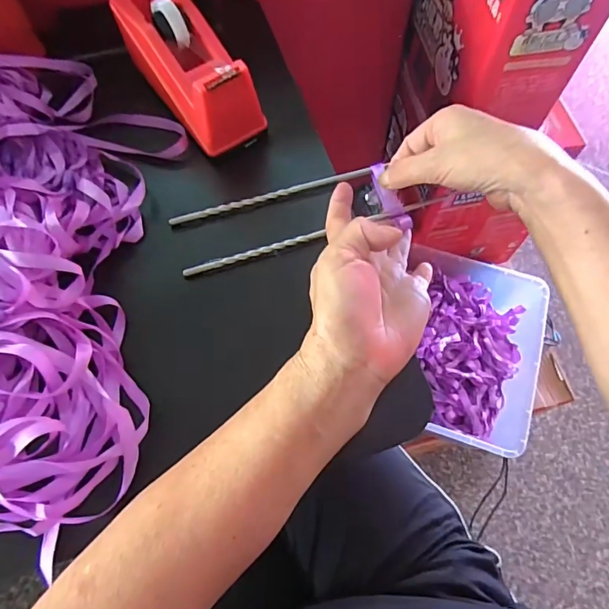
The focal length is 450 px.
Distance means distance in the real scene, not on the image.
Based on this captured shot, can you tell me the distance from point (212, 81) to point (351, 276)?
201 mm

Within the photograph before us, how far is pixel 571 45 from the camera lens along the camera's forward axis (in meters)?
0.443

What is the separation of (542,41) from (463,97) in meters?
0.094

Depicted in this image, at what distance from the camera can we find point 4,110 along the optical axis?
0.377 m

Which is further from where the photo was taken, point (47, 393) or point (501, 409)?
point (501, 409)

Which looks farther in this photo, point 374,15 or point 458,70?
point 374,15

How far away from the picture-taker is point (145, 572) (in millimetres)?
218

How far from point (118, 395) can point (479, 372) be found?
1.940 feet

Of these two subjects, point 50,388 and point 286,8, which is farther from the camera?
point 286,8

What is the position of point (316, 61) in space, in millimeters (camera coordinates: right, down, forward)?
(16, -306, 571)

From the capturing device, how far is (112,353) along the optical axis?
0.316 m

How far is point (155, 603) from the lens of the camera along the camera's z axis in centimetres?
21.9

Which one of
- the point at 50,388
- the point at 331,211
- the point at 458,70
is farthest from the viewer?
the point at 458,70

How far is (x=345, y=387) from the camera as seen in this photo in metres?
0.253

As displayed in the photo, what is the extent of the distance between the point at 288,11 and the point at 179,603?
0.586m

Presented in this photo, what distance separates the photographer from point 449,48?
528 millimetres

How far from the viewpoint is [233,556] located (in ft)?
0.786

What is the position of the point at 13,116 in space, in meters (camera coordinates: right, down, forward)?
(-0.242, -0.156, 0.379)

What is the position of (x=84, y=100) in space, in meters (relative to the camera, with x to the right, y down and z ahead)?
(-0.210, -0.194, 0.435)

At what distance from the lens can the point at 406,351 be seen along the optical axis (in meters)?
0.270

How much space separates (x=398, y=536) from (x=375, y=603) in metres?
0.060

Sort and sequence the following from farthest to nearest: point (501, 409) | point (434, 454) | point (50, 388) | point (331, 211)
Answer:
point (434, 454) → point (501, 409) → point (331, 211) → point (50, 388)

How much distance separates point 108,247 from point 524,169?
0.305 m
